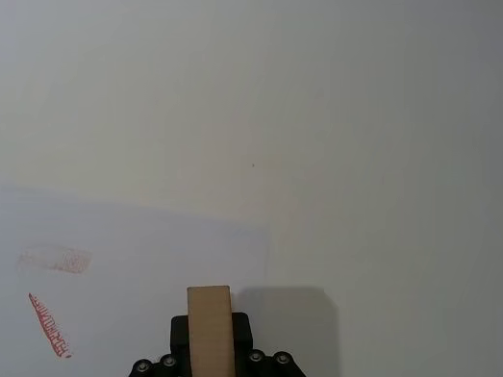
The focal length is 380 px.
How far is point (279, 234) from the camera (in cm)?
19.1
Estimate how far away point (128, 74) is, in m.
0.219
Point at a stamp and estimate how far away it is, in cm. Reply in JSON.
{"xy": [61, 348], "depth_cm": 17.9}
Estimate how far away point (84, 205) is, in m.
0.197
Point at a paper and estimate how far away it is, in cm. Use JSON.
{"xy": [33, 295], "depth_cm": 18.5}
